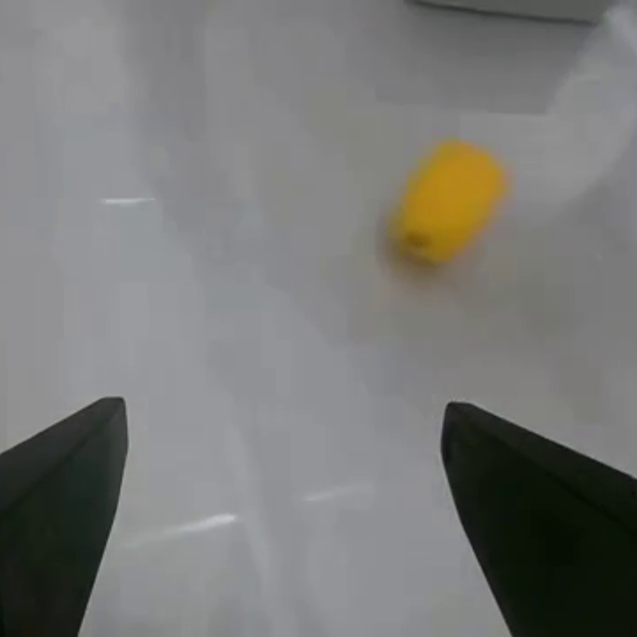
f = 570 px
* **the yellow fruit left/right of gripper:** right
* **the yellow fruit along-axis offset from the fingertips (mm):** 173
